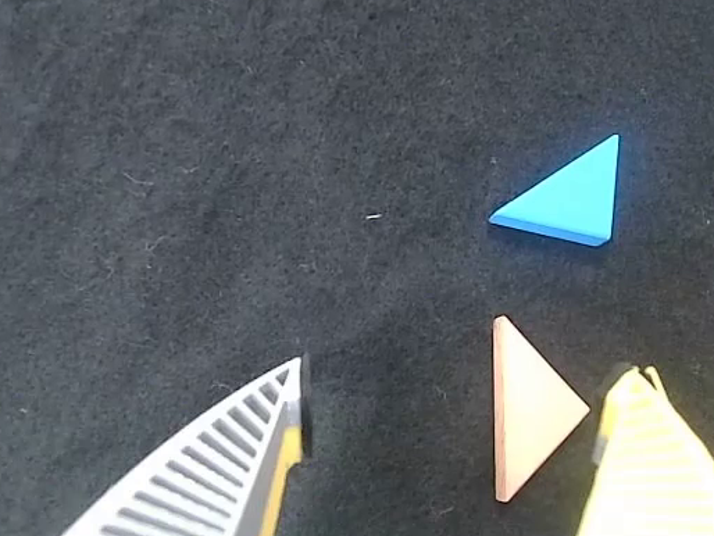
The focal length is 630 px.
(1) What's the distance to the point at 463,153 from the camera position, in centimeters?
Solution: Depth: 18.8 centimeters.
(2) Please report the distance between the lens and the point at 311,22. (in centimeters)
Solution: I'd estimate 19.0 centimeters.
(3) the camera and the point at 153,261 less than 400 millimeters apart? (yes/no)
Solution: Yes
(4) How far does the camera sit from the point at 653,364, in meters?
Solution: Its depth is about 0.183 meters.
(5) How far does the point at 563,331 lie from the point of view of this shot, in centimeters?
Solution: The point at 563,331 sits about 18.1 centimeters away.
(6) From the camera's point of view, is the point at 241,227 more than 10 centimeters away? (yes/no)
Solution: Yes
